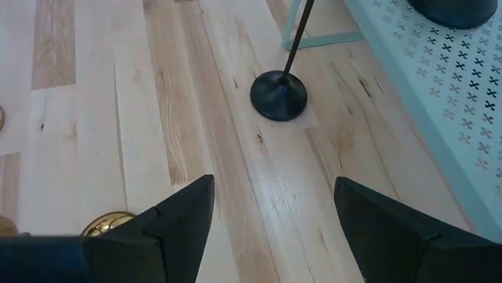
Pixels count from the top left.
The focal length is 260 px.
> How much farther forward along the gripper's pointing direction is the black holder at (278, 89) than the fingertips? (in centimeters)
The axial distance from the jaws to the black holder at (278, 89) is 19.2 centimeters.
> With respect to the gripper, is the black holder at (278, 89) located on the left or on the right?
To reach the black holder at (278, 89), the hand has to go right.
